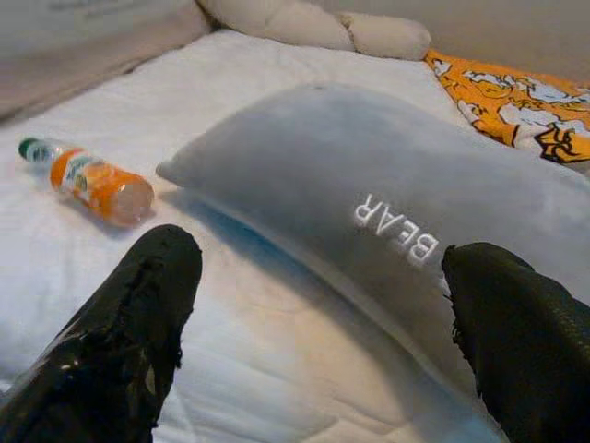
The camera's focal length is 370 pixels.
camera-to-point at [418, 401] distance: 29.4 cm
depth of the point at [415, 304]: 24.1 cm
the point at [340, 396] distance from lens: 29.2 cm
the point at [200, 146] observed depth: 37.0 cm
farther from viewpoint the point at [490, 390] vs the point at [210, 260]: the point at [210, 260]
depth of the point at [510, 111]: 84.5 cm
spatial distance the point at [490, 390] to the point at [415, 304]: 16.6 cm
